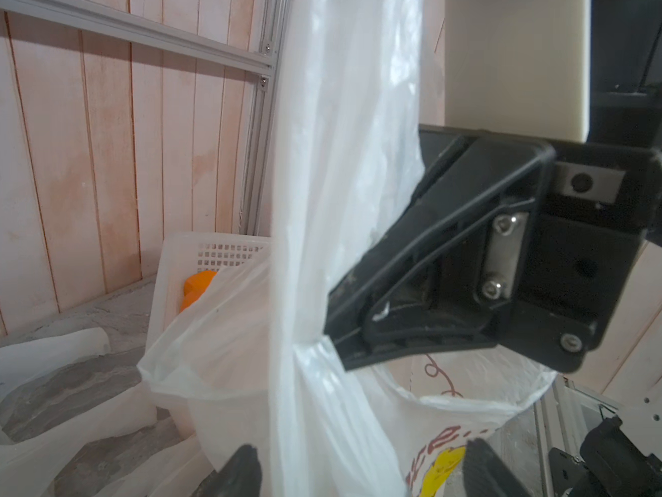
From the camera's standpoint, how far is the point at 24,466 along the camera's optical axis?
341 mm

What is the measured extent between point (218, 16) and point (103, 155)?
0.292 m

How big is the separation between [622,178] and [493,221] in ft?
0.124

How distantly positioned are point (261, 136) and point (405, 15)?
75.6cm

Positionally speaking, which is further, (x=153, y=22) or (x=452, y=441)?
(x=153, y=22)

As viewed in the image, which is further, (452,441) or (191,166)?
(191,166)

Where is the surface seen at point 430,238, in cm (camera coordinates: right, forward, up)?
(2.6, 8.6, 0.2)

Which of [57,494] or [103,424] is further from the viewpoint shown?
[103,424]

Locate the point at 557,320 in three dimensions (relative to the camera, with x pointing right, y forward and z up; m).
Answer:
(0.072, 0.100, -0.021)

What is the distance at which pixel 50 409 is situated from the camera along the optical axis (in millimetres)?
405

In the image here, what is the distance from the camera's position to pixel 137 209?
0.614 metres

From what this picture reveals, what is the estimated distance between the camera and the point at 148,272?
672mm

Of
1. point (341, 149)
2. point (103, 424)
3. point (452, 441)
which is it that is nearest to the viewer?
point (341, 149)

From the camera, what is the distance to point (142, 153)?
58.9cm

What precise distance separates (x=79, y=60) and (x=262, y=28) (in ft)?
1.131

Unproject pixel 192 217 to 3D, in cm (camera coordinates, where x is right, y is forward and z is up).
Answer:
(-27.4, 72.0, 5.7)

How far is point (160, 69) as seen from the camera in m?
0.572

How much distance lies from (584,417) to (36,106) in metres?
0.931

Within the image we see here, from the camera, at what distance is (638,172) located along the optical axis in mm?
87

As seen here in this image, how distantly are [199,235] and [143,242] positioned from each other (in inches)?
4.56

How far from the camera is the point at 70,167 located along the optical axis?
1.668 ft

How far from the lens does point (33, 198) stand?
48.2cm

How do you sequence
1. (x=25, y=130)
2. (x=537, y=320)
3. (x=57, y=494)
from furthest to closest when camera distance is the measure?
(x=25, y=130) > (x=57, y=494) > (x=537, y=320)
